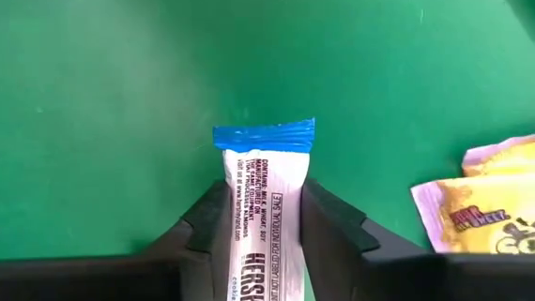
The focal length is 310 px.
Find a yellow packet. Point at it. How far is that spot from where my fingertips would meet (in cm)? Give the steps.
Where the fingertips would meet: pixel (269, 192), depth ≈ 10.9 cm
Yellow packet: pixel (504, 158), depth ≈ 12.4 cm
Forward = object depth - fingertip depth = 12.4 - 10.9 = 1.5 cm
Right of the fingertips ≈ 9.8 cm
Down from the fingertips ≈ -1.1 cm
Straight-line distance = √(forward² + right² + down²) = √(1.5² + 9.8² + (-1.1)²) = 10.0 cm
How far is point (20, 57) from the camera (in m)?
0.127
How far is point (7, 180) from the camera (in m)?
0.132
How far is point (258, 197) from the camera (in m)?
0.096
